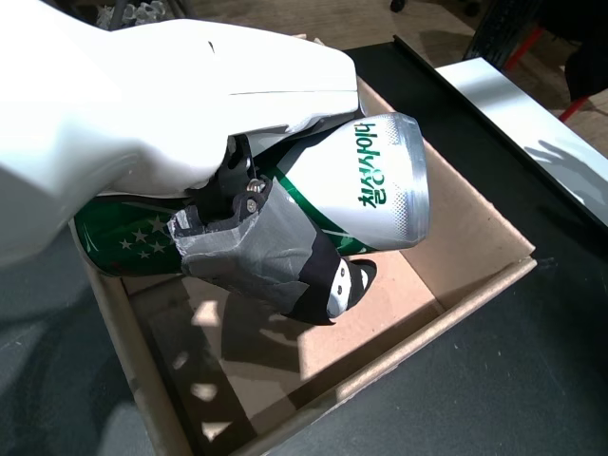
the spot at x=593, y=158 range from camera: 397 mm
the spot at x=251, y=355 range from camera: 232 mm
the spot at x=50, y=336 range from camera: 225 mm
